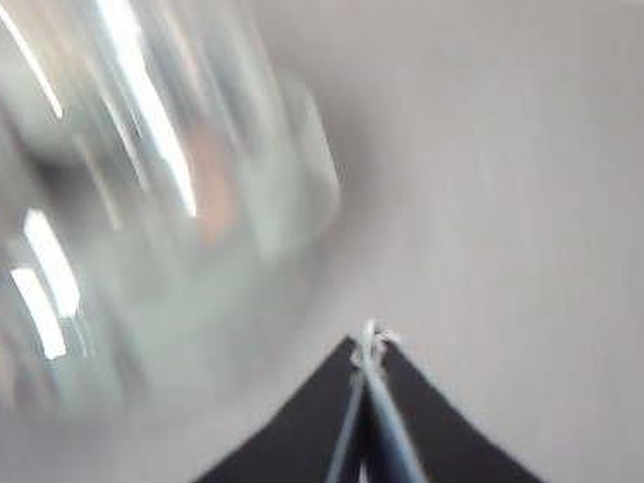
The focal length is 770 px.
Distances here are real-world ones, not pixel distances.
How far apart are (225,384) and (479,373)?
165 millimetres

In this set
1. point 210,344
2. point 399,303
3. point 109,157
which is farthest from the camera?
point 109,157

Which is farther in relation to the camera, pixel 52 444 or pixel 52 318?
pixel 52 444

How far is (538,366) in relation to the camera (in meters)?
0.494

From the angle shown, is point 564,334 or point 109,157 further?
point 109,157

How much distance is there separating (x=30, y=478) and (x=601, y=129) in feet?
1.559

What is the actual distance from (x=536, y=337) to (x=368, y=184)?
6.97 inches

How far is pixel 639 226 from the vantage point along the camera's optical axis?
546mm

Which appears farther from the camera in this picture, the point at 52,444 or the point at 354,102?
the point at 354,102

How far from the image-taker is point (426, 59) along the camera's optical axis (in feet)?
2.196

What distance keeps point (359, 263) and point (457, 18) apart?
0.275 m

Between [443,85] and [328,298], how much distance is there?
0.226 m

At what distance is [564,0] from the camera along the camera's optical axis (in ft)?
2.256

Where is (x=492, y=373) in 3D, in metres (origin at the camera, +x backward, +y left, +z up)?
(-0.496, -0.109, -0.085)

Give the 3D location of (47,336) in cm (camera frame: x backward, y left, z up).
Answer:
(-44.0, 15.0, -5.1)

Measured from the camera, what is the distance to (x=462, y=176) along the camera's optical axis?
0.592 m

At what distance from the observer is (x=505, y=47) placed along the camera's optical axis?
2.186ft

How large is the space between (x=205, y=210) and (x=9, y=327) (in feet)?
0.401

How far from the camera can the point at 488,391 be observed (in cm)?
48.9

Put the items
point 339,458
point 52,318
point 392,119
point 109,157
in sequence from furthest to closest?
point 392,119 > point 109,157 > point 52,318 > point 339,458

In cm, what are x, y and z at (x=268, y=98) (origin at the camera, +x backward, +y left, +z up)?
(-47.0, 3.2, 8.7)

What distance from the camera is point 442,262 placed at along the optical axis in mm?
549

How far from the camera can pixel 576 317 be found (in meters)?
0.511
